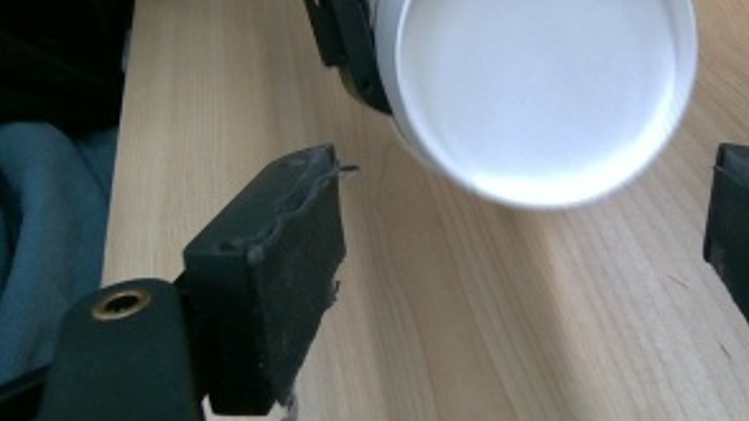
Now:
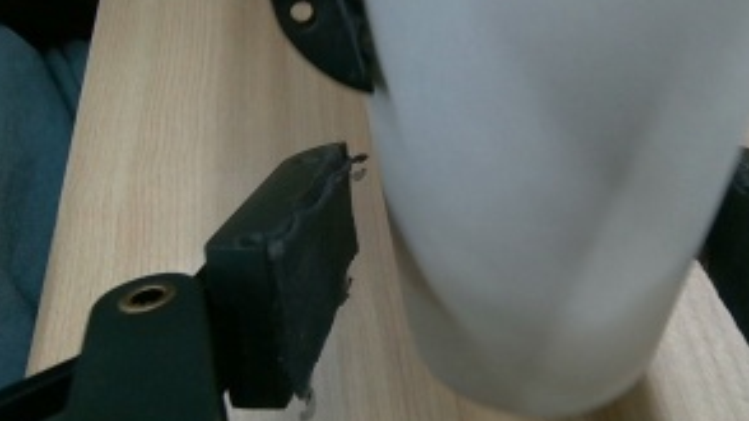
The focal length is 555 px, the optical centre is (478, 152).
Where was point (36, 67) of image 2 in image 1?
[74, 152]
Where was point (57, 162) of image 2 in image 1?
[97, 222]
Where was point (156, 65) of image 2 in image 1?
[176, 140]
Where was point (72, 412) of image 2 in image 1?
on the gripper
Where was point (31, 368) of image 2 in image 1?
hidden
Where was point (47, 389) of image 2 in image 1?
on the gripper
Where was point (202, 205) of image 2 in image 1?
hidden
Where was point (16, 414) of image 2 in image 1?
on the gripper
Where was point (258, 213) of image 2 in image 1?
on the gripper
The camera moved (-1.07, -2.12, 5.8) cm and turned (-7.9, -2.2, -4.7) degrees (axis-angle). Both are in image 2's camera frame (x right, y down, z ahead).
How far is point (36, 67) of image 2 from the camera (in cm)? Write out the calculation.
Match in image 1: (74, 152)
Lens distortion: small
Corrected for the turn = (74, 152) rotated by (7.9, 2.2, 4.7) degrees = (105, 44)
Disparity in x = 105 - 36 = 69 px
Pixels from centre = 105 - 478 = -373 px
Depth = (focal length * move right - pixels from centre * move ahead) / disparity = (555 * (-1.07) - (-373) * 5.8) / 69 = (-593.85 - (-2163.4)) / 69 = 1569.55 / 69 = 22.7 cm
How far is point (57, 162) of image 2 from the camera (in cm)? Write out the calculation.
Match in image 1: (97, 222)
Lens distortion: small
Corrected for the turn = (97, 222) rotated by (7.9, 2.2, 4.7) degrees = (128, 115)
Disparity in x = 128 - 57 = 71 px
Pixels from centre = 128 - 478 = -350 px
Depth = (focal length * move right - pixels from centre * move ahead) / disparity = (555 * (-1.07) - (-350) * 5.8) / 71 = (-593.85 - (-2030)) / 71 = 1436.15 / 71 = 20.2 cm
